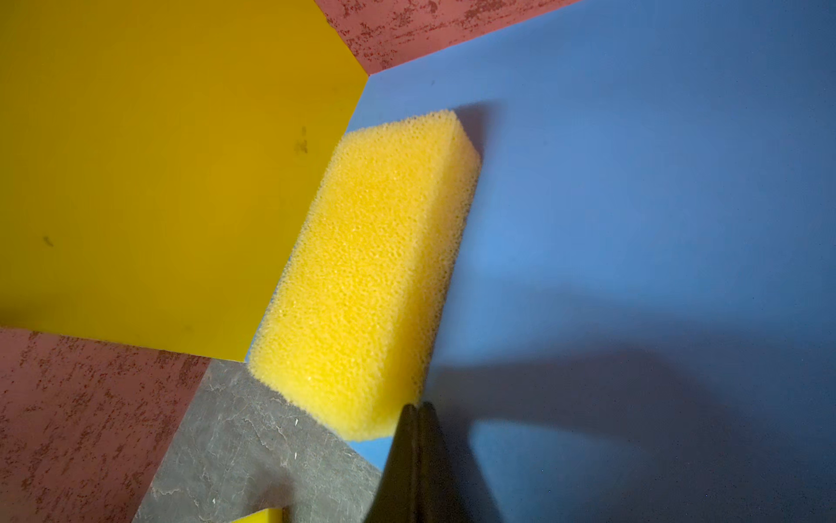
When the yellow block at (175,111) and the small yellow sponge at (341,349) are compared by camera distance, the farther is the yellow block.
The estimated length of the small yellow sponge at (341,349) is 12 centimeters.
